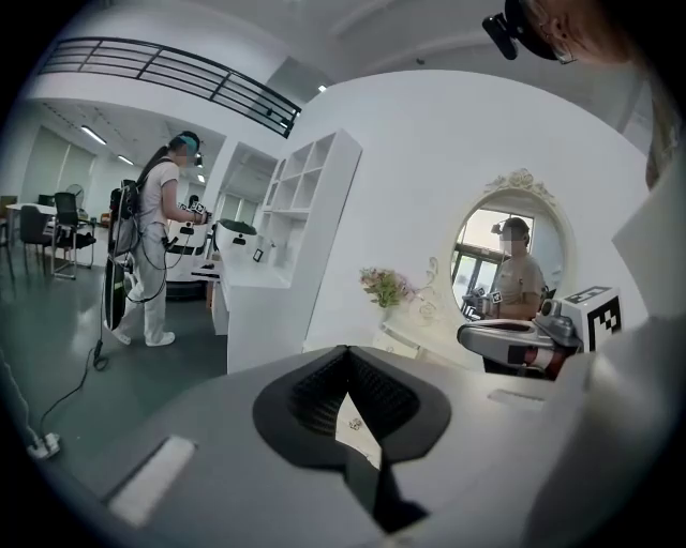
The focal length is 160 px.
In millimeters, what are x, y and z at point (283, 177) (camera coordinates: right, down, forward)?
(-563, -872, 1322)

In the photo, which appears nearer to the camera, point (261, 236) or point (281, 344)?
point (281, 344)

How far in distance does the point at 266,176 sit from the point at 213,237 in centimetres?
193.4

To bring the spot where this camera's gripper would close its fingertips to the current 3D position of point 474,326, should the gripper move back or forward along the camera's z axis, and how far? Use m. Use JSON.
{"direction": "forward", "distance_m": 0.039}

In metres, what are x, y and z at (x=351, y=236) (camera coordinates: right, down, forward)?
(0.043, -0.230, 1.039)

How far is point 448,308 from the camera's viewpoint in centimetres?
56.8

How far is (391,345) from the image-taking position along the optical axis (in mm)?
538

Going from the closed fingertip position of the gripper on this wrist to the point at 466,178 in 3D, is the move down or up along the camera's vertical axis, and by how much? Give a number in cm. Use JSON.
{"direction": "up", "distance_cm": 48.5}

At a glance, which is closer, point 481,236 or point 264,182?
point 481,236

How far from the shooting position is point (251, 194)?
3.418 m

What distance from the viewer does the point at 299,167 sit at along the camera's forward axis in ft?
4.456

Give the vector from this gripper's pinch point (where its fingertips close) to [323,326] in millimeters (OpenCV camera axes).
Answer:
(-161, 349, 1008)

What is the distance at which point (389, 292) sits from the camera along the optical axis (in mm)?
708

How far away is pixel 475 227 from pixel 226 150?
10.142 ft

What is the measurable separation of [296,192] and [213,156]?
2779 mm

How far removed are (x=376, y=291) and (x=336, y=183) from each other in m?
0.768

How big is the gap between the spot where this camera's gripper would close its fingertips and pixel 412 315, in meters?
0.651

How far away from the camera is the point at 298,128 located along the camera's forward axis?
2.050 metres

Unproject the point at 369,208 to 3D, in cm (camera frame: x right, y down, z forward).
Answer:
(15.4, -39.3, 96.1)

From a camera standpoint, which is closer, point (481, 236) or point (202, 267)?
point (481, 236)

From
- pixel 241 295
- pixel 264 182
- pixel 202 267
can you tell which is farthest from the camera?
pixel 264 182

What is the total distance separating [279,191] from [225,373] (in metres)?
1.583

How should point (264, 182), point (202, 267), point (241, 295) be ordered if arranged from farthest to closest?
point (264, 182) > point (202, 267) > point (241, 295)

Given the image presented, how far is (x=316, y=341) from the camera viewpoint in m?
1.144

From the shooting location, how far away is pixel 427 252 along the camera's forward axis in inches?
27.49

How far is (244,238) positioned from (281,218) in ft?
2.664

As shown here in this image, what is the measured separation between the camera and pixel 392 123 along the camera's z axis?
88.5 cm
